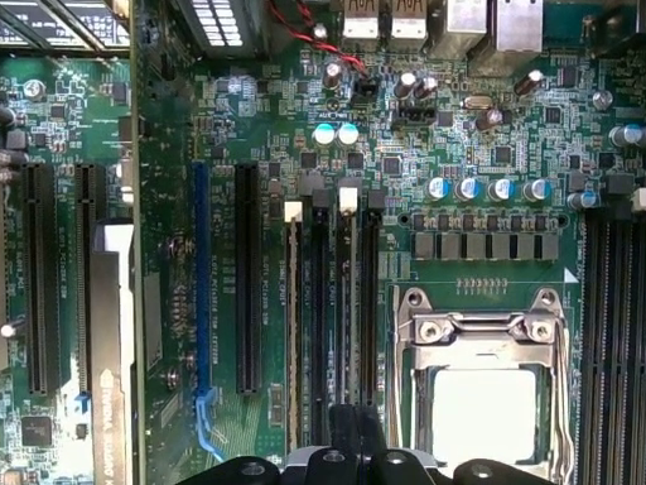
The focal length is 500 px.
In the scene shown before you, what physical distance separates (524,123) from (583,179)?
34 millimetres

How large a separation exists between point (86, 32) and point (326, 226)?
0.366 ft

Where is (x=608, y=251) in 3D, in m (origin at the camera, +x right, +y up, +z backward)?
(0.119, -0.004, -0.207)

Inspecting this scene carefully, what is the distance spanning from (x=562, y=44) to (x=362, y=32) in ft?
0.280

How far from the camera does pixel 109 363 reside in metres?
0.129

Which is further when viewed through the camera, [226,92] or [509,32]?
[226,92]

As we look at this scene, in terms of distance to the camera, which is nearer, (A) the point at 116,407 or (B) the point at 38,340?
(A) the point at 116,407

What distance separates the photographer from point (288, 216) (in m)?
0.182

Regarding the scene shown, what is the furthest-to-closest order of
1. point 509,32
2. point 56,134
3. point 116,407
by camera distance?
point 56,134 → point 509,32 → point 116,407

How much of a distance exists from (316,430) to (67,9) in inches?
6.92

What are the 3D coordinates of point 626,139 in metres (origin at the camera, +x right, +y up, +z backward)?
(0.121, 0.041, -0.201)

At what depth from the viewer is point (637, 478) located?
8.18 inches

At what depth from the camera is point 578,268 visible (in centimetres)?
20.8

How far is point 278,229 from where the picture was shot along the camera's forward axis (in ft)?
0.659

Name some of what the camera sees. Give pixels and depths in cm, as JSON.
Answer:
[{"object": "processor socket", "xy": [481, 388], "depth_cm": 19.8}]

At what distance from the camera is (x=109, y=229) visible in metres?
0.134

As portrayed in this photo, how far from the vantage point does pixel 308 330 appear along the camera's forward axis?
200mm

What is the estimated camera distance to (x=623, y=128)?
0.202 meters
